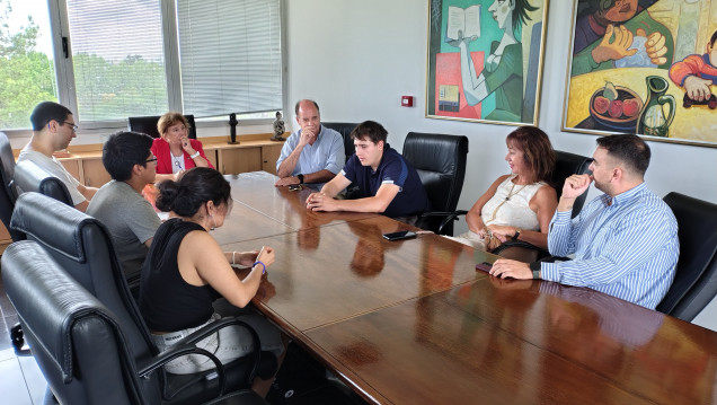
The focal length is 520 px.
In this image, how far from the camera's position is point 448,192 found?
323 cm

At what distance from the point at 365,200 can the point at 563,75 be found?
1616 mm

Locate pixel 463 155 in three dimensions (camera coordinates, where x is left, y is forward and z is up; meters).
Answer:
(-0.65, 3.21, 0.29)

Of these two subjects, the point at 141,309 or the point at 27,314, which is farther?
the point at 141,309

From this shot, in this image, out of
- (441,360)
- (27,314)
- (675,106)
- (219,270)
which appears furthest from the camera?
(675,106)

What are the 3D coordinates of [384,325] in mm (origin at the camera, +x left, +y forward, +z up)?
(-76, 1486, -353)

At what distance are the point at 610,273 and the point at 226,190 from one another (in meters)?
1.36

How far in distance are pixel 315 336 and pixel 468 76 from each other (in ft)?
9.87

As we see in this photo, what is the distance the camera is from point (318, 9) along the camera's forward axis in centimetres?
545

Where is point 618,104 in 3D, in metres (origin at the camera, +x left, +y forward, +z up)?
(-1.54, 3.06, 0.58)

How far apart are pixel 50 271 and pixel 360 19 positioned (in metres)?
4.39

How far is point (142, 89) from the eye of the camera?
519cm

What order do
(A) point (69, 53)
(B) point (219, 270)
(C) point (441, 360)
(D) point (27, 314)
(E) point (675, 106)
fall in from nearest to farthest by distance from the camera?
(D) point (27, 314) < (C) point (441, 360) < (B) point (219, 270) < (E) point (675, 106) < (A) point (69, 53)

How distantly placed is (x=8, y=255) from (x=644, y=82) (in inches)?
121

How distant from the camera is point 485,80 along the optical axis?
384 centimetres

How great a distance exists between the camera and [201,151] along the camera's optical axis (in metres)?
4.01

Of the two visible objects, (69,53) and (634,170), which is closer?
(634,170)

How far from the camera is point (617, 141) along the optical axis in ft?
6.27

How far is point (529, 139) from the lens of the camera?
2.68 meters

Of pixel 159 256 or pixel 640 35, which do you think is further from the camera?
pixel 640 35

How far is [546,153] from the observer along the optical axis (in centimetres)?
271

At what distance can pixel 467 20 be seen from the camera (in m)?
3.88

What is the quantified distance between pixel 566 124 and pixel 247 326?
257 cm
